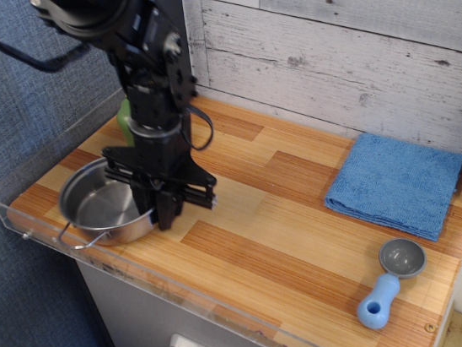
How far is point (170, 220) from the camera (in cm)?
44.3
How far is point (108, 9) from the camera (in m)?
0.260
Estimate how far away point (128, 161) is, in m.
0.422
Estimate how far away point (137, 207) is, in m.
0.444
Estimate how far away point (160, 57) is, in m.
0.332
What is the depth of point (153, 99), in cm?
36.3
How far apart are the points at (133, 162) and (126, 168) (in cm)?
2.4
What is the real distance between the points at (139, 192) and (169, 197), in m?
0.028
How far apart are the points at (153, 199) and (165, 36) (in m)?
0.163
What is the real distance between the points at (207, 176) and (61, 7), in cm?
18.5
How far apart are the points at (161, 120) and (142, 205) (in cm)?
9.6
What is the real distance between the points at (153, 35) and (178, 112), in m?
0.073
